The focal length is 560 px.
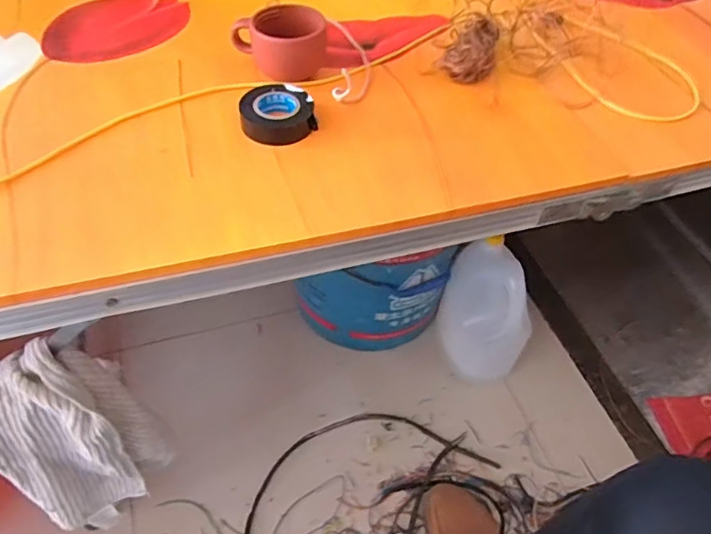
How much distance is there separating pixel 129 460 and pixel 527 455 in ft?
1.872

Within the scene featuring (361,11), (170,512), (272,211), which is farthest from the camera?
(170,512)

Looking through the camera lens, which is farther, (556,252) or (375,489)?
(556,252)

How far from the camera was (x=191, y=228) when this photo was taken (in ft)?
1.256

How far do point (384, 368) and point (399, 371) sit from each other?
0.086ft

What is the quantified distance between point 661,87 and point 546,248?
0.602 metres

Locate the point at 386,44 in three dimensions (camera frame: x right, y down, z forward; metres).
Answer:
(0.030, -0.216, 0.542)

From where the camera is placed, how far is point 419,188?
16.79 inches

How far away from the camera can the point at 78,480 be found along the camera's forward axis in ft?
1.725

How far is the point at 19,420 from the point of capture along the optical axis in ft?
1.436

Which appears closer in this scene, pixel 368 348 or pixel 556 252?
pixel 368 348

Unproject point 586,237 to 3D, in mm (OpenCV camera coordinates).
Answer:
(447, -57, 1101)

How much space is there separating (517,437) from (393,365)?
0.221 metres

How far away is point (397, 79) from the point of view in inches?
20.05

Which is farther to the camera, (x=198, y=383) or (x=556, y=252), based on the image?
(x=556, y=252)

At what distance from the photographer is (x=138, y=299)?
0.379 m

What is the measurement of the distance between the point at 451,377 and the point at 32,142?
2.289 feet

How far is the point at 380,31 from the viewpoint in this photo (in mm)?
565

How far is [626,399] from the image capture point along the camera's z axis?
950mm

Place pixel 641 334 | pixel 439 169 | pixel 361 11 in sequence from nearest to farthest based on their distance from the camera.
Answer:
pixel 439 169
pixel 361 11
pixel 641 334

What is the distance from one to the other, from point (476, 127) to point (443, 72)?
0.073 metres

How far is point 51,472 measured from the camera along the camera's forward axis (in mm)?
495

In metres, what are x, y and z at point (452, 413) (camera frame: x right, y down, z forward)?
(0.152, 0.231, 0.886)
